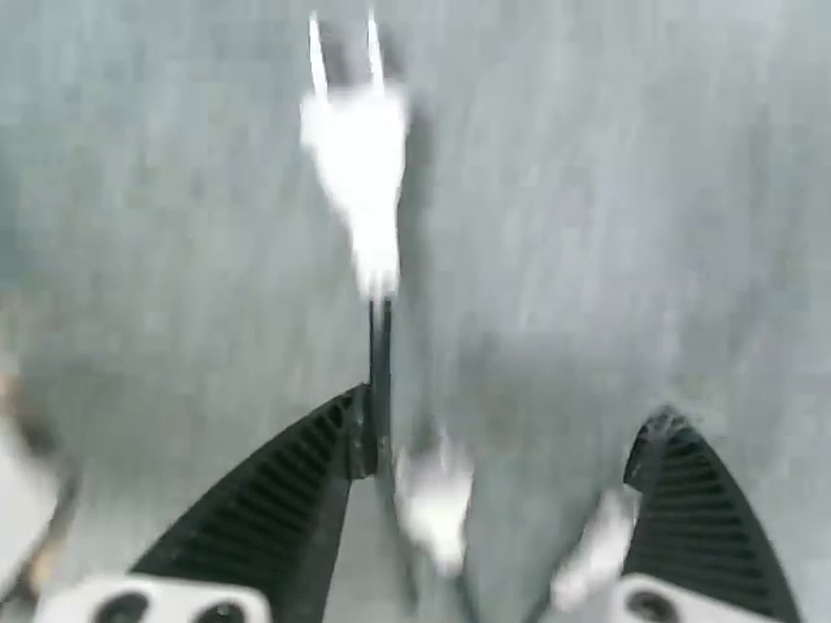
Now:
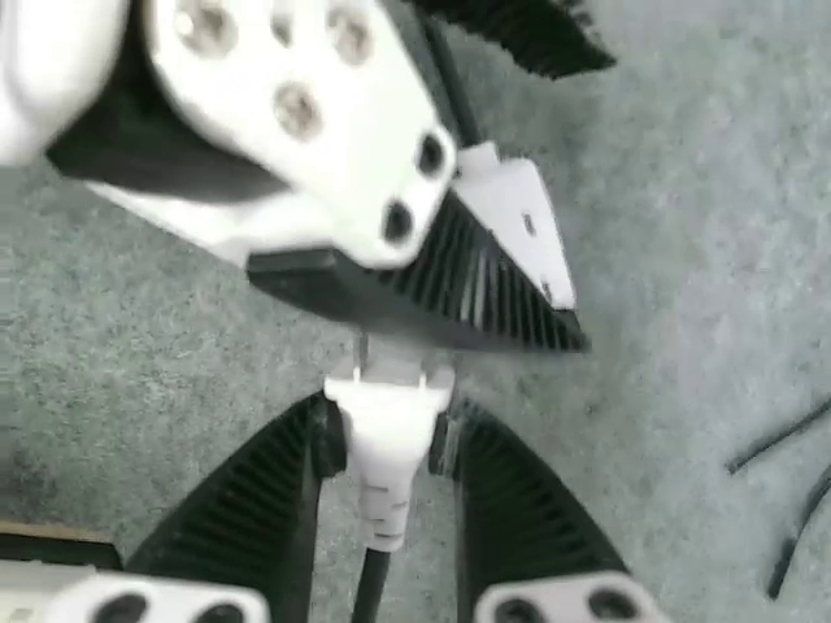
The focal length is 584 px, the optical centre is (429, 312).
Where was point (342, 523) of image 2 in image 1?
[239, 264]
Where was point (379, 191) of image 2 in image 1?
moved
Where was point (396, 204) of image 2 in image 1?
moved
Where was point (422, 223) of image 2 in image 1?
moved
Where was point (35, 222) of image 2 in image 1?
out of view
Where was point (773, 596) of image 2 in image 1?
out of view
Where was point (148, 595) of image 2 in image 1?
on the gripper
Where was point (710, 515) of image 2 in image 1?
[799, 299]
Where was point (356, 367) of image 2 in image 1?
moved
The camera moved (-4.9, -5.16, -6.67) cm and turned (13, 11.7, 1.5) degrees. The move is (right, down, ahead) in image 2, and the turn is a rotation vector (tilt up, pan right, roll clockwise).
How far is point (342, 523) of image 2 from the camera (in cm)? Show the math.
Match in image 1: (239, 264)
Lens distortion: small
Without the rotation = (239, 264) rotated by (-13, -11.7, -1.5) degrees = (93, 407)
Disparity in x = 93 - 342 = -249 px
Pixels from centre = 93 - 429 = -336 px
Depth = (focal length · move right - pixels from centre · move ahead) / disparity = (584 · (-4.9) - (-336) · (-6.67)) / (-249) = (-2861.6 - 2241.12) / (-249) = -5102.72 / (-249) = 20.5 cm
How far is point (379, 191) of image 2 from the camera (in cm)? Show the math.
Match in image 1: it moved, so can't triangulate
Depth by eye ≈ 6.6 cm
